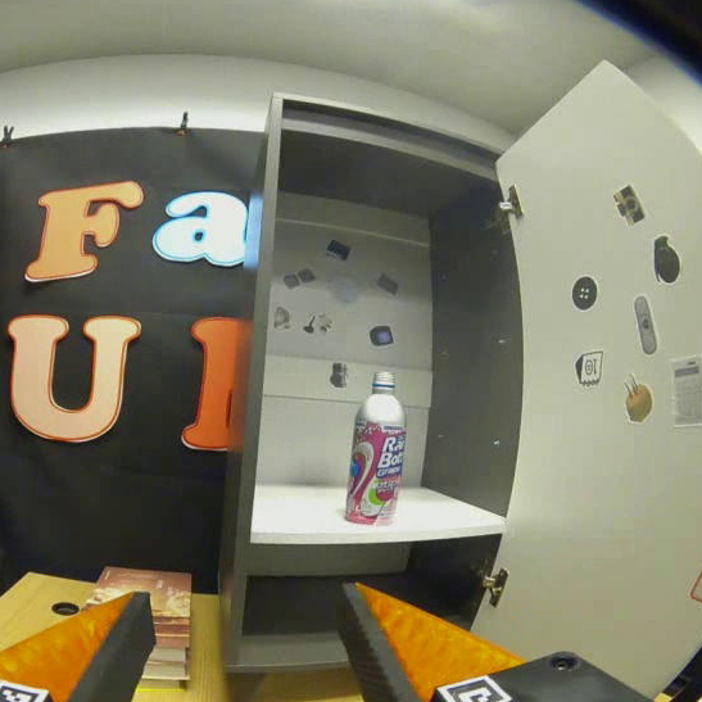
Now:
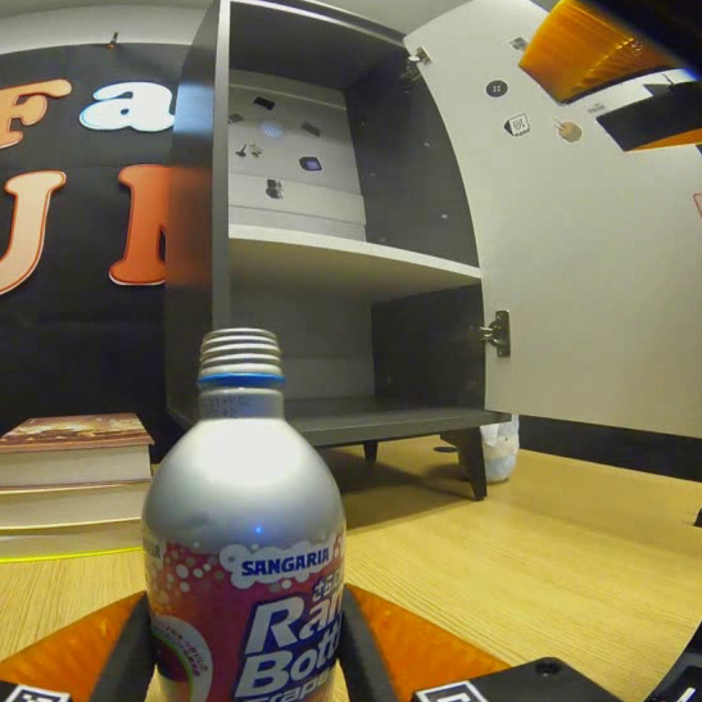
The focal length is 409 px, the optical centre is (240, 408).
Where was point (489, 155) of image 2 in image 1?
[551, 401]
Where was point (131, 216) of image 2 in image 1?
[204, 377]
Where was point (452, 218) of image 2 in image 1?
[502, 449]
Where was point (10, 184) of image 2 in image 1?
[88, 326]
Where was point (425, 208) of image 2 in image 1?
[483, 425]
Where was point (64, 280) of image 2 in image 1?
[142, 434]
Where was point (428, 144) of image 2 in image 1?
[502, 340]
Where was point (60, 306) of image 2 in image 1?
[137, 458]
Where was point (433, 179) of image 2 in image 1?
[496, 392]
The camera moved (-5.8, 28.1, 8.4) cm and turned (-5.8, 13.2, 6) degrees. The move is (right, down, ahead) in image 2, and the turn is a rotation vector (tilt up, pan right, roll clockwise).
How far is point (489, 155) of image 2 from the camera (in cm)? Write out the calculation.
Match in image 1: (551, 401)
Lens distortion: too large to triangulate
Estimated depth ~ 35.6 cm
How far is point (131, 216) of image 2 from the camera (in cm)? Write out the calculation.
Match in image 1: (204, 377)
Lens distortion: too large to triangulate
Estimated depth ~ 67.9 cm
